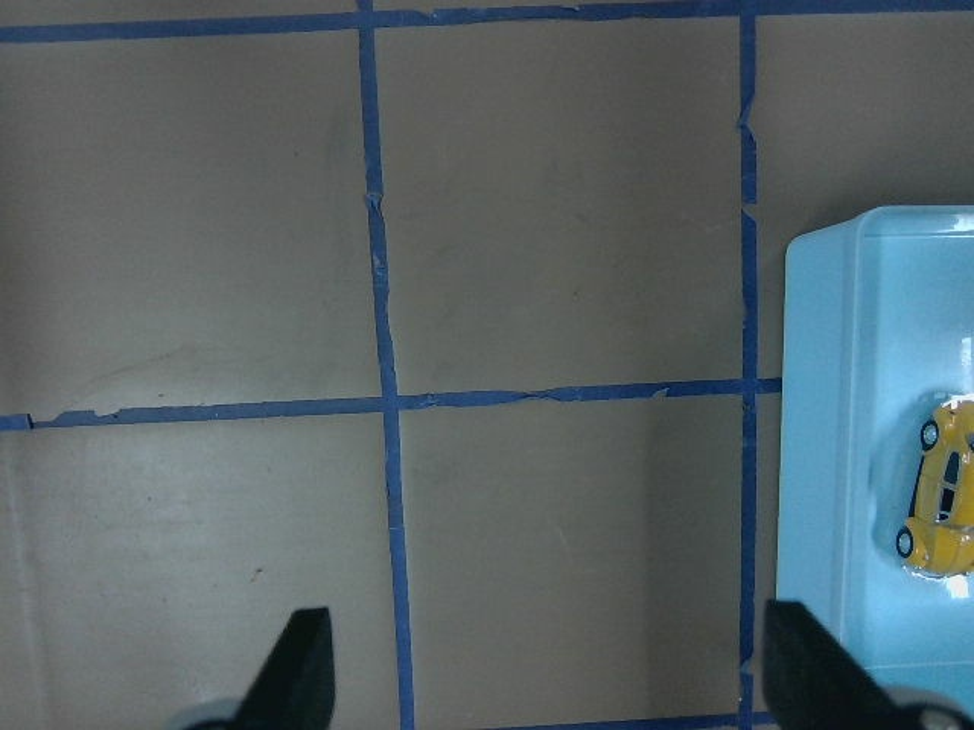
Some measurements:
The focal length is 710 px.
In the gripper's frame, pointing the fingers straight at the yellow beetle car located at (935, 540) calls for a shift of 27.3 centimeters to the right and 8.7 centimeters down.
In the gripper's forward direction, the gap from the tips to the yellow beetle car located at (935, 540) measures 28.5 centimeters.
